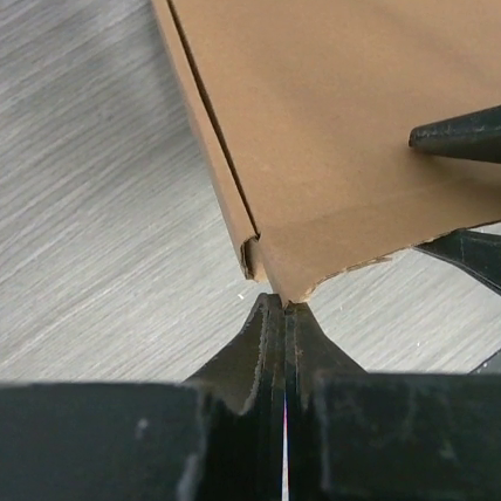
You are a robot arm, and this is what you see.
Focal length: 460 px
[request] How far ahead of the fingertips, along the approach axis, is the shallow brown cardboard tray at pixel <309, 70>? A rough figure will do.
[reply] 9 centimeters
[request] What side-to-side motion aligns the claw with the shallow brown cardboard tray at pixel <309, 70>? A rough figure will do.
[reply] right by 1 centimeter
